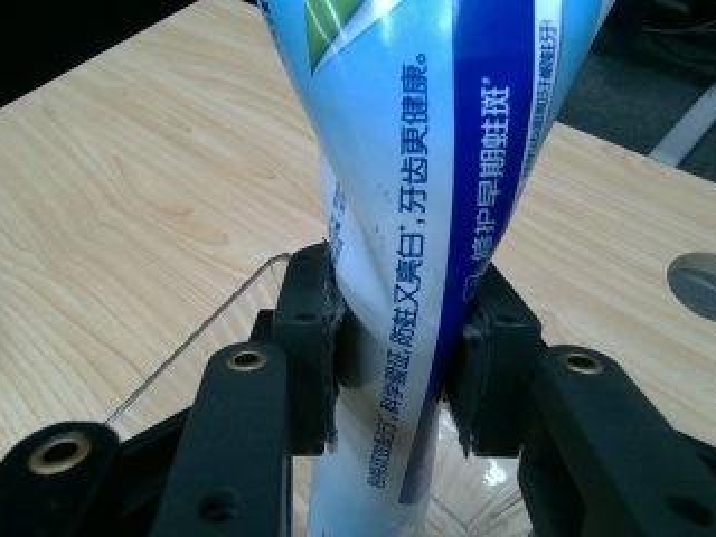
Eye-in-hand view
Distance of the blue-and-white toothpaste tube at <421, 168> from the lens in cm?
6.2 cm, roughly.
Distance of point <50, 101> from the lens in cm?
42.9 cm, roughly.
Distance of point <139, 513> from the lens in cm?
6.0 cm, roughly.
Distance of point <448, 307> from the lens in cm?
7.5 cm, roughly.
Distance of point <370, 171> from the lens in cm?
6.5 cm, roughly.
Distance of point <439, 224> from the lens in cm?
6.7 cm, roughly.
Which is closer to the camera if you compare point <493, 491> and point <560, 374>?
Going with point <560, 374>.
